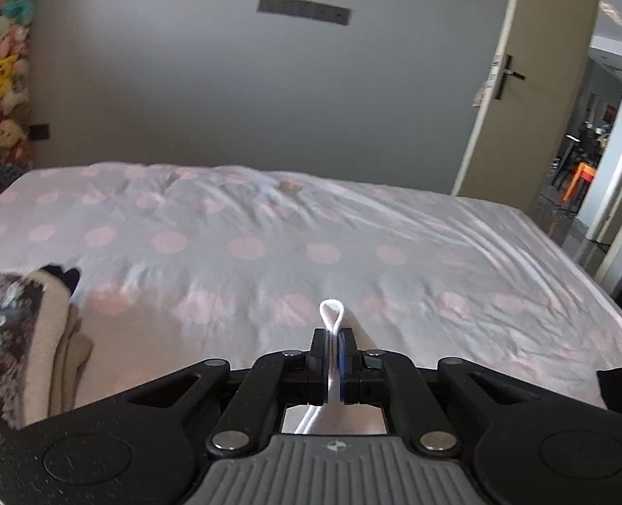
Measured from the camera, the surface at (553, 47) is 4.5 feet away.
Judging by eye, the open door near (518, 75) is 4.7 feet from the camera.
From the camera, the surface at (419, 185) is more distant than the surface at (132, 255) by 4.2 feet.
The surface at (586, 172) is more remote from the camera than the surface at (163, 345) by 7.0 feet.
Checking the surface at (390, 109) against the surface at (542, 181), the one with less depth is the surface at (390, 109).
The vector from the surface at (132, 255) to the open door near (518, 75) has a length of 6.1 feet.
